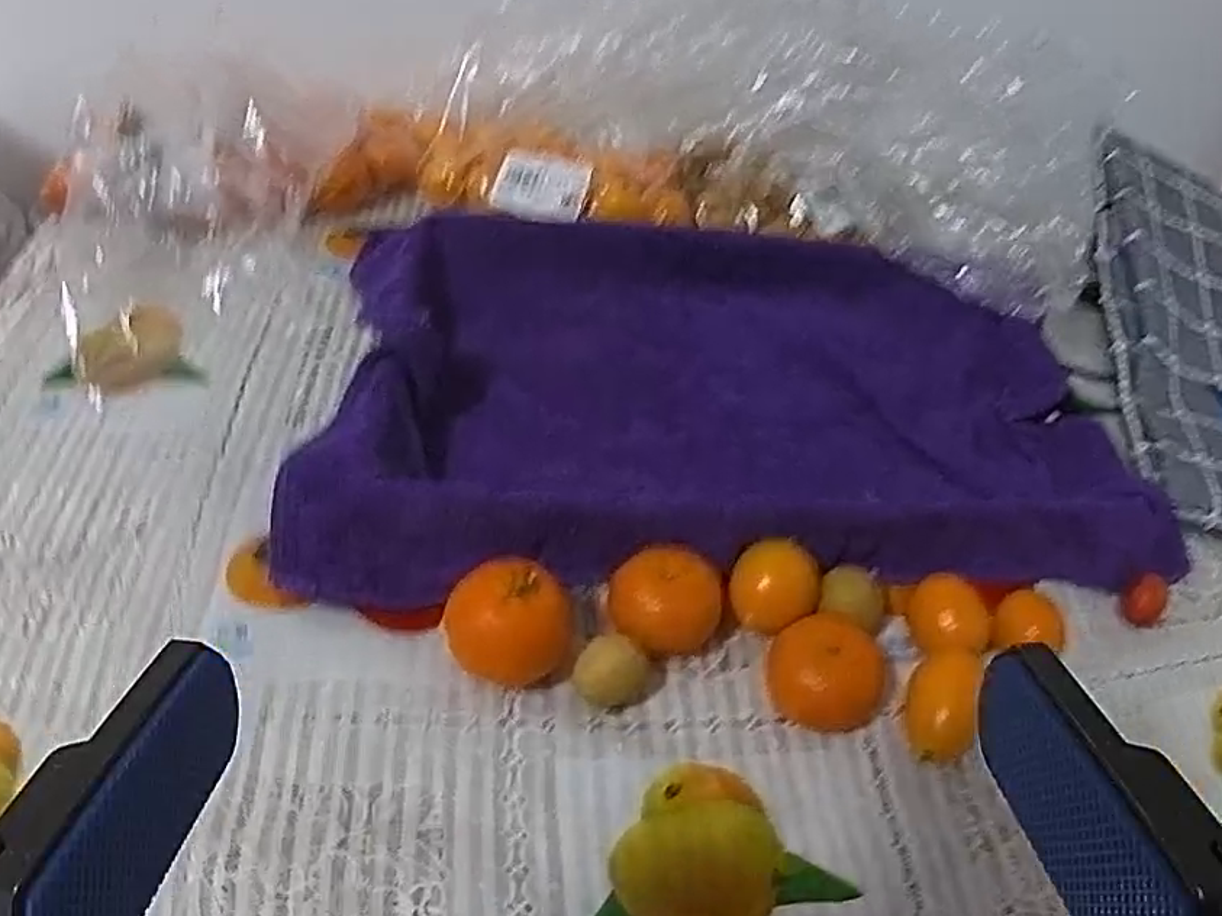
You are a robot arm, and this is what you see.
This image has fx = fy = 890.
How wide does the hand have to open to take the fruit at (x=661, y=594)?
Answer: 3.9 centimetres.
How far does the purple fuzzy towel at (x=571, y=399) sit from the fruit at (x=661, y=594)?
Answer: 13.0 centimetres.
